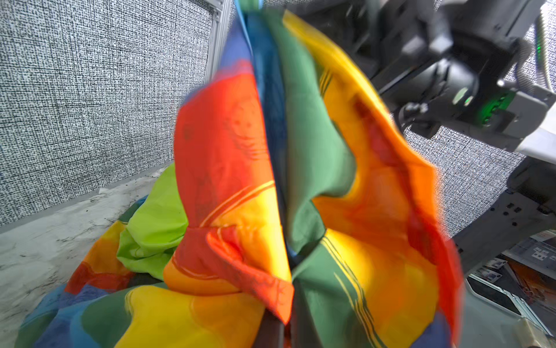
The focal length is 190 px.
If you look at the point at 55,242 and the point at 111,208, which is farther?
the point at 111,208

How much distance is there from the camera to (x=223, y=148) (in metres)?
0.078

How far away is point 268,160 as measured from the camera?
81mm

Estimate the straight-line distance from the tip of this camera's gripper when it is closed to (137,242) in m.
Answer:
0.327

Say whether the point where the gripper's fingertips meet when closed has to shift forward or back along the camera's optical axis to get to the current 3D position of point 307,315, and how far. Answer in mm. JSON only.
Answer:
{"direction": "back", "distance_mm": 26}

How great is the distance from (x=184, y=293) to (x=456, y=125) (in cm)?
26.0

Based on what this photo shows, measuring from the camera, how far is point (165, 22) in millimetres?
498

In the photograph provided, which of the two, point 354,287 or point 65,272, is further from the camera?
point 65,272

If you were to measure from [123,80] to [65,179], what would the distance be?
0.247m

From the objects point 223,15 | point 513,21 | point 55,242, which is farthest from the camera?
point 223,15

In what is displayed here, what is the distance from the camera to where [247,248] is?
0.076 metres

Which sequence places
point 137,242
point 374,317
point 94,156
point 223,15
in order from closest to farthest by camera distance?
point 374,317, point 137,242, point 94,156, point 223,15

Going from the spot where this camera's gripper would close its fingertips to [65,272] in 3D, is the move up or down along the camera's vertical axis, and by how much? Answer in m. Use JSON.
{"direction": "down", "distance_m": 0.094}

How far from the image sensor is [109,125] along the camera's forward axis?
0.477m

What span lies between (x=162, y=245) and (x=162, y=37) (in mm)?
501

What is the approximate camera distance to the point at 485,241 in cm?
33.4

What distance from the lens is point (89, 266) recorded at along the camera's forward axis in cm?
30.4

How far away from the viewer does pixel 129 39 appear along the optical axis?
0.443m

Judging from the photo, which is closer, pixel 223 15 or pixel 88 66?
pixel 88 66

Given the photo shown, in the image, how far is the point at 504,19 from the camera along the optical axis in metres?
0.143

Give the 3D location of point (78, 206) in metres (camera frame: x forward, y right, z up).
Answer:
(0.417, -0.446, -0.058)

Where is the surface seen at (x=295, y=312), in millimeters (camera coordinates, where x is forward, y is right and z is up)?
(69, 4, -45)

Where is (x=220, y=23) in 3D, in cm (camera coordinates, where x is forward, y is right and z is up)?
(62.5, -20.8, 46.4)

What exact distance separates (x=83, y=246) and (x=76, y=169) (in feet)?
0.632

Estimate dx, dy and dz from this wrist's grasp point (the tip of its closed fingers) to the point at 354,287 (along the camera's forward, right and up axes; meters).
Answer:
(-0.003, 0.033, 0.003)

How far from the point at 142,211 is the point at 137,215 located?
0.048 ft

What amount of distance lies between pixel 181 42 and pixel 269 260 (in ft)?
2.278
